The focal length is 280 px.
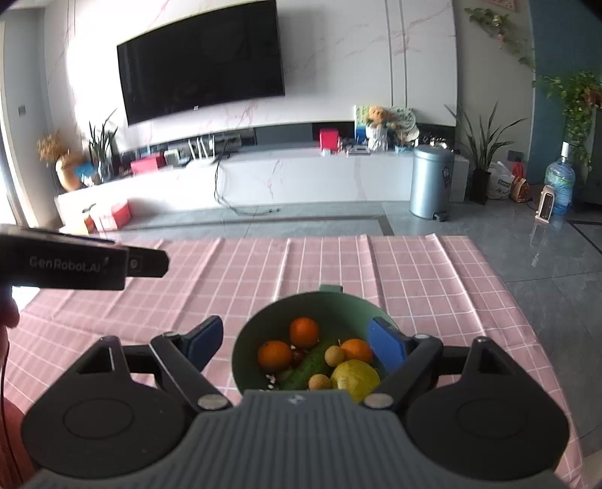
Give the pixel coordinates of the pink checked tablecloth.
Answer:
(414, 271)

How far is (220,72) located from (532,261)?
2124mm

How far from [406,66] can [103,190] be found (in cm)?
239.6

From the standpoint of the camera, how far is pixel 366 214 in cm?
161.4

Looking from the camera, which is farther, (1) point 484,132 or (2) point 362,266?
(1) point 484,132

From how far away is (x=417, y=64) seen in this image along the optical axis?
142.6cm

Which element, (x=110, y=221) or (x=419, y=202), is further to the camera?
(x=110, y=221)

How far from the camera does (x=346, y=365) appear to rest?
29.4 centimetres

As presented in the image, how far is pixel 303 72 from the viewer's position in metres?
1.539

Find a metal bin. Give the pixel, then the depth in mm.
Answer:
(431, 181), 1393 mm

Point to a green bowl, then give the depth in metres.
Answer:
(339, 305), 0.367 metres

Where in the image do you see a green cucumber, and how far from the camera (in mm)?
(309, 367), 313 mm

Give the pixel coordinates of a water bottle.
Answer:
(560, 184)

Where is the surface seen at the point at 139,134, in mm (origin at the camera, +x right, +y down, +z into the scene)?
(-1233, -934, 1817)

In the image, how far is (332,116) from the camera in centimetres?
170.2

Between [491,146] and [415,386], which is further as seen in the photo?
[491,146]

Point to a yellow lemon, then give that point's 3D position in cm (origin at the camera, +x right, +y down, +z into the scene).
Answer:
[356,378], at (6.3, 13.3, 27.4)

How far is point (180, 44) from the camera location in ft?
4.399

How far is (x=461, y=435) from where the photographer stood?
40mm

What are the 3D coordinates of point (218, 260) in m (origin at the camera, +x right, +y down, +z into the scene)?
(-0.170, 0.014, 0.598)

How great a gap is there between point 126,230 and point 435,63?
242.9cm

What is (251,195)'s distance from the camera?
179.2 cm

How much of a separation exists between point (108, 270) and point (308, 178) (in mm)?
1676
